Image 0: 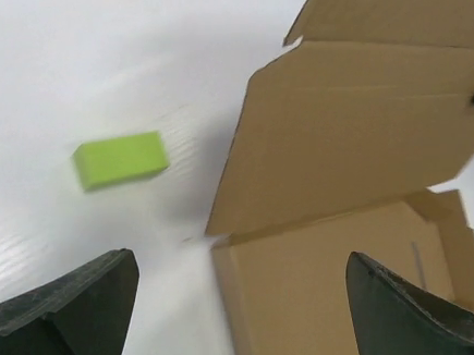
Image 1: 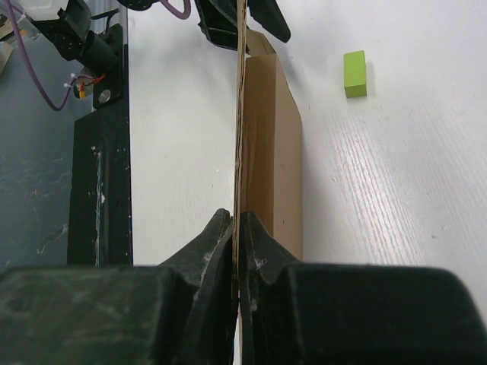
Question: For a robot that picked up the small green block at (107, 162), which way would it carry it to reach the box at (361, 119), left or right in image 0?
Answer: Right

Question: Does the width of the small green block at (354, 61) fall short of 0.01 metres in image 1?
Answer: No

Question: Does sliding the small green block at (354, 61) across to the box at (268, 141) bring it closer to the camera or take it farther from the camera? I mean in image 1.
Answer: Closer

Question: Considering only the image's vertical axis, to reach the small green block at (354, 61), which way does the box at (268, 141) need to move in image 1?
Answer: Up

